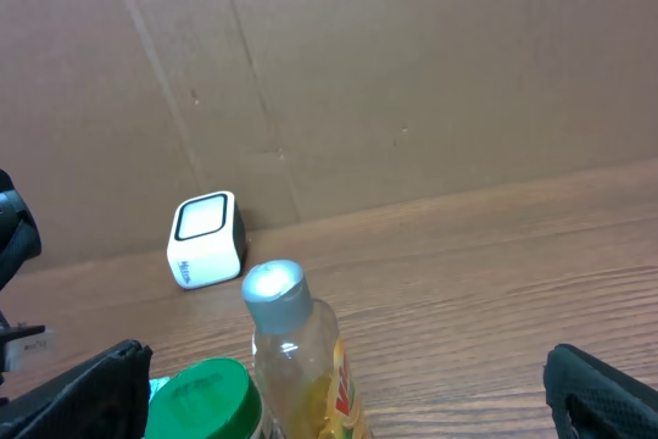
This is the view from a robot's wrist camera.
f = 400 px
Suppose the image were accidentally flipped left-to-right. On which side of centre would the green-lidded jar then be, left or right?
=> right
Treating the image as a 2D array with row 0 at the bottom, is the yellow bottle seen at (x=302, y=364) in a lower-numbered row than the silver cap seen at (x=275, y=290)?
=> yes
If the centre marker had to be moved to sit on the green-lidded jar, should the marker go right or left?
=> left
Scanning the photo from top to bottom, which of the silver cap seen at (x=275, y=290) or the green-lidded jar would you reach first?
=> the silver cap
